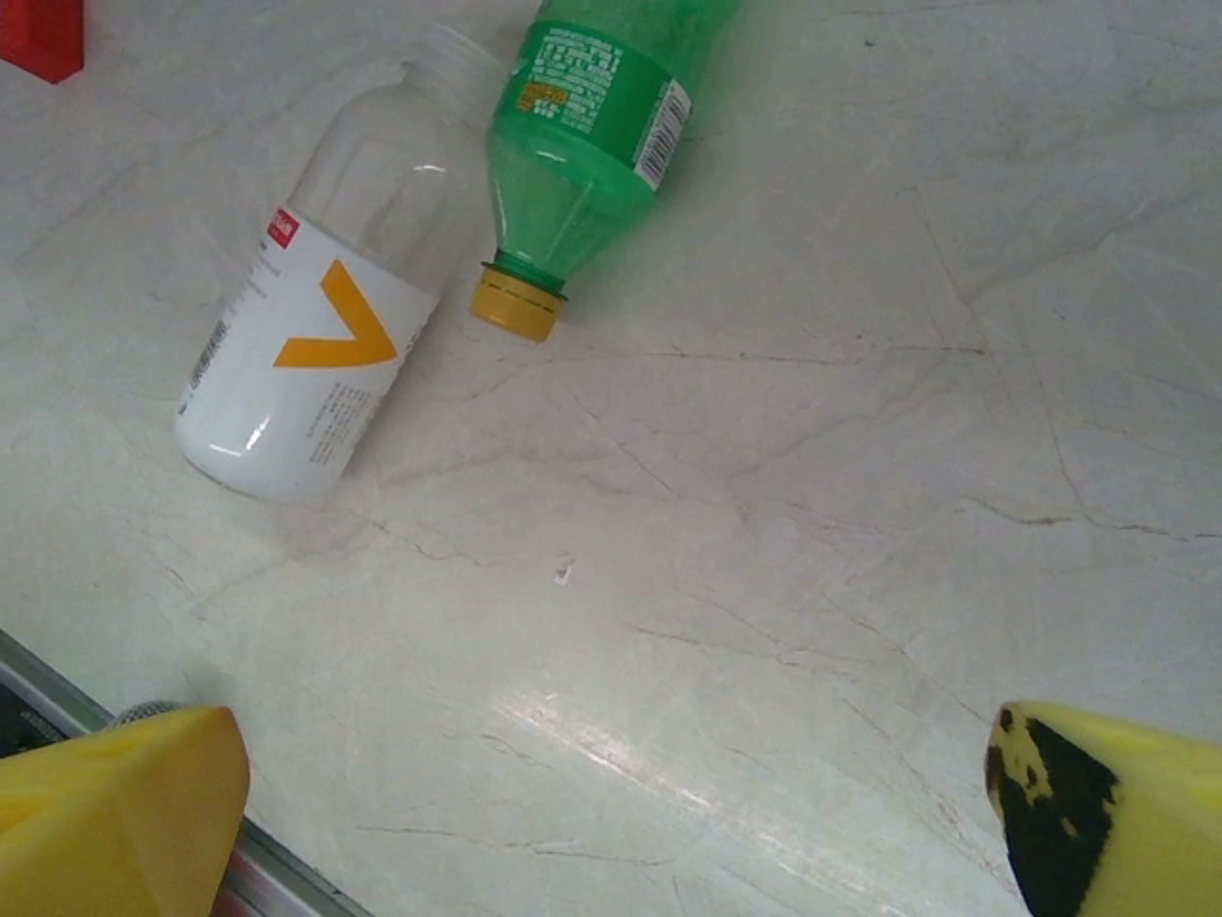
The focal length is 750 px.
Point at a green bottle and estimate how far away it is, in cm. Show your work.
Pixel: (585, 115)
Opposite edges: (493, 115), (661, 182)
Size in pixels = √((661 - 493)² + (182 - 115)²) = 181 px
Actual size ≈ 5.8 cm
Distance = focal length × actual size / size in pixels = 750 × 5.8 / 181 = 24.0 cm
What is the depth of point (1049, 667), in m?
0.213
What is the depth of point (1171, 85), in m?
0.213
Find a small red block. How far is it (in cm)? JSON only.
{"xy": [39, 33], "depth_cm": 42.3}
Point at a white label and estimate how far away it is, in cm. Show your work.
Pixel: (316, 325)
Opposite edges: (245, 455), (358, 255)
Size in pixels = √((358 - 245)² + (455 - 255)²) = 230 px
Actual size ≈ 8.3 cm
Distance = focal length × actual size / size in pixels = 750 × 8.3 / 230 = 27.1 cm
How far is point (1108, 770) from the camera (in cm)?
7.1
